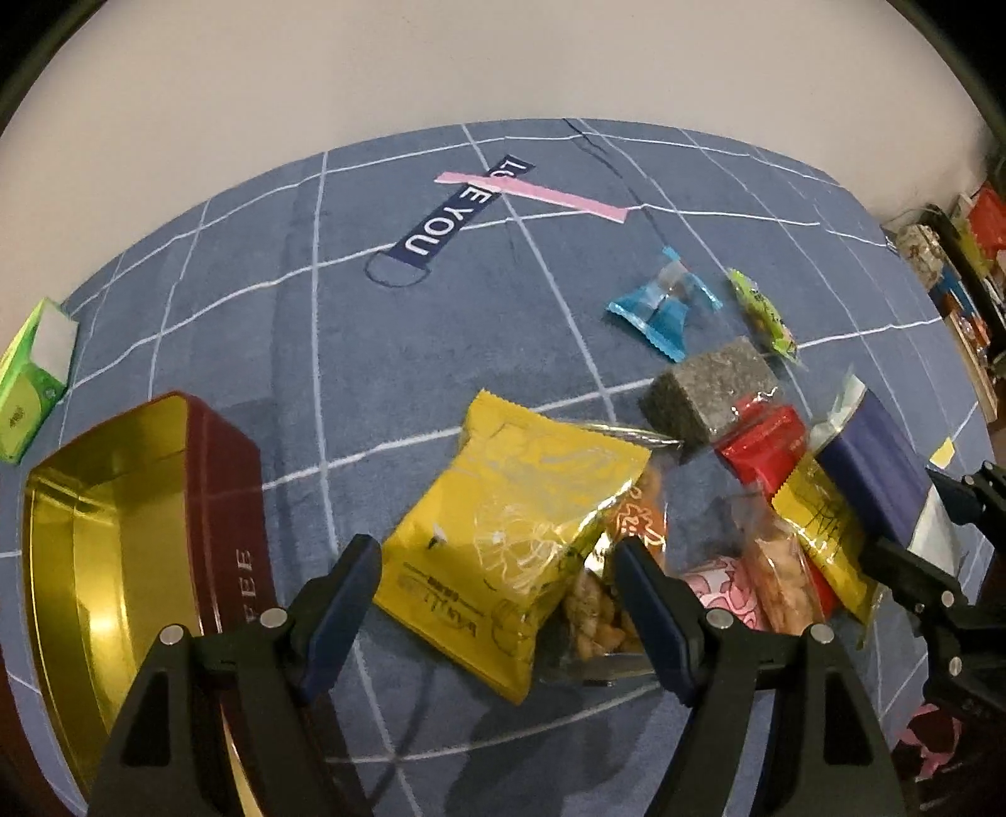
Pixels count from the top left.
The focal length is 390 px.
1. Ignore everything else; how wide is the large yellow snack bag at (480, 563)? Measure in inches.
2.2 in.
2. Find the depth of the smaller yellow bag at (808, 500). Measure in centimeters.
12.5 cm.
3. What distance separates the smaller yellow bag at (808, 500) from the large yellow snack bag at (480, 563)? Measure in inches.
5.6 in.
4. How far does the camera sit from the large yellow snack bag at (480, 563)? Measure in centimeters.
11.3 cm.
